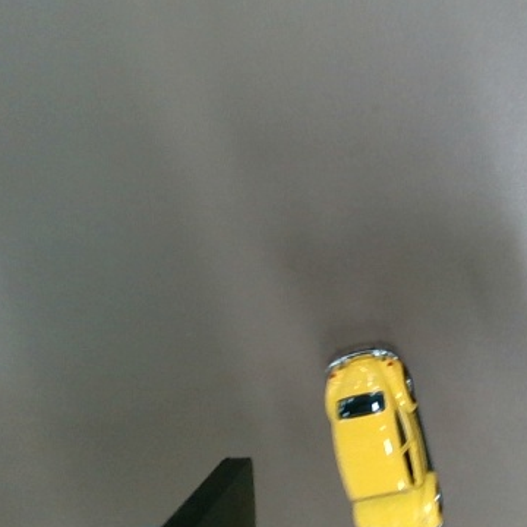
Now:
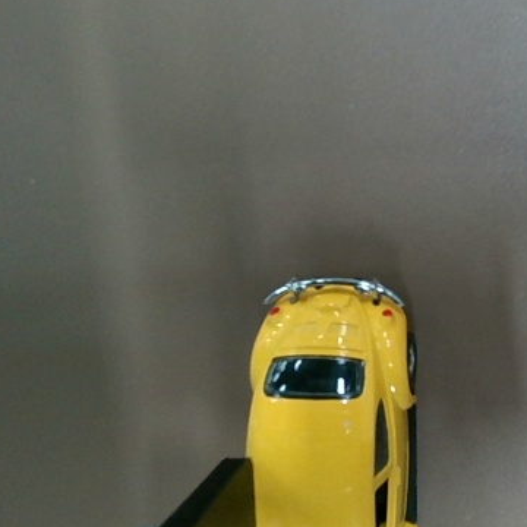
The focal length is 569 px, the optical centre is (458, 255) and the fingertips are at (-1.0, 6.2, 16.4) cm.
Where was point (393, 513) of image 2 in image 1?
[416, 465]
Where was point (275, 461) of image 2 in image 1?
[350, 451]
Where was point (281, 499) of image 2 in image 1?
[356, 469]
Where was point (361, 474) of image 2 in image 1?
[394, 450]
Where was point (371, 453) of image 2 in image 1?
[397, 437]
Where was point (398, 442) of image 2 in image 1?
[411, 428]
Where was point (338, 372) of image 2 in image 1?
[371, 400]
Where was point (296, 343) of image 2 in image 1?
[347, 390]
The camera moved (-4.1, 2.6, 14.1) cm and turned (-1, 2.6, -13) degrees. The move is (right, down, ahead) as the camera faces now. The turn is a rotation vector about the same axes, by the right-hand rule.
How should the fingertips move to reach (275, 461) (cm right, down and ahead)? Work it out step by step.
In image 1: (350, 451)
Lens distortion: small
Corrected for the turn = (350, 451) rotated by (1, -2.6, 13) degrees = (283, 410)
Parallax in y = 410 − 461 = -51 px
Pixels from centre = 410 − 255 = 155 px
Depth = (focal length × move down − pixels from centre × move ahead) / parallax = (569 × 2.6 − 155 × 14.1) / (-51) = (1479.4 − 2185.5) / (-51) = -706.1 / (-51) = 13.8 cm
Right of the camera = (x − centre x) × depth / focal length = (275 − 458) × 13.8 / 569 = -4.4 cm
Down from the camera = (y − centre y) × depth / focal length = (461 − 255) × 13.8 / 569 = 5.0 cm
From the fingertips = (right, down, depth) − fingertips = (-4.4, 5.0, 13.8) − (-1.0, 6.2, 16.4) = (-3.4, -1.2, -2.6) cm
Between the fingers? maybe
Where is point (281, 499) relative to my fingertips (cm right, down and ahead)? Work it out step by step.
In image 1: (356, 469)
Lens distortion: small
Corrected for the turn = (356, 469) rotated by (1, -2.6, 13) degrees = (285, 429)
Parallax in y = 429 − 499 = -70 px
Pixels from centre = 429 − 255 = 174 px
Depth = (focal length × move down − pixels from centre × move ahead) / parallax = (569 × 2.6 − 174 × 14.1) / (-70) = (1479.4 − 2453.4) / (-70) = -974 / (-70) = 13.9 cm
Right of the camera = (x − centre x) × depth / focal length = (281 − 458) × 13.9 / 569 = -4.3 cm
Down from the camera = (y − centre y) × depth / focal length = (499 − 255) × 13.9 / 569 = 6.0 cm
From the fingertips = (right, down, depth) − fingertips = (-4.3, 6.0, 13.9) − (-1.0, 6.2, 16.4) = (-3.3, -0.2, -2.5) cm
Between the fingers? maybe
